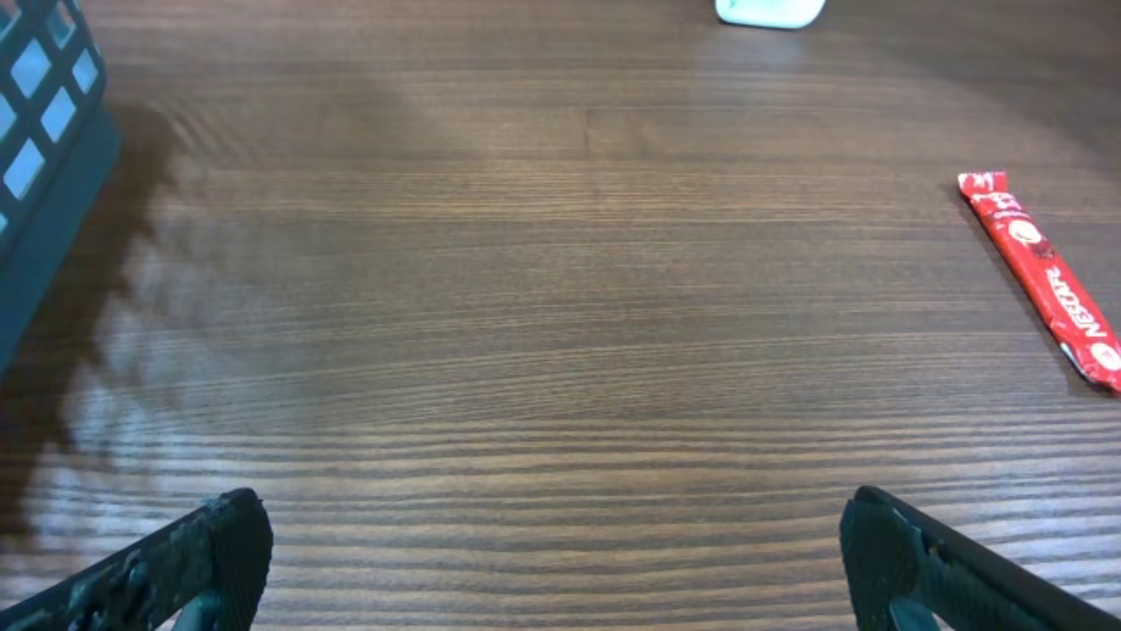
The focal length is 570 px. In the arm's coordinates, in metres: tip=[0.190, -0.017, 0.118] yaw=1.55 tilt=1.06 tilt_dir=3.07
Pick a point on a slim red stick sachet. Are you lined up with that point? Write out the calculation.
Slim red stick sachet: at (1079, 330)
Where the gripper would land if it went straight down: (524, 618)
Offset right in the picture ≈ 0.289 m
Offset up in the picture ≈ 0.138 m
Picture right, in the arm's axes = (cos(yaw), sin(yaw)) = (cos(1.55), sin(1.55)) = (0.021, 1.000)
Picture up, in the arm's axes = (-sin(yaw), cos(yaw)) = (-1.000, 0.021)
Move = offset right * picture right + offset up * picture up = 0.289 * (0.021, 1.000) + 0.138 * (-1.000, 0.021) = (-0.132, 0.292) m
Goal = tip + move = (0.190, -0.017) + (-0.132, 0.292) = (0.058, 0.275) m
Distance to move = sqrt((-0.132)^2 + 0.292^2) = 0.320 m
Lined up (within 0.02 m)? 0.320 >= 0.02, so no
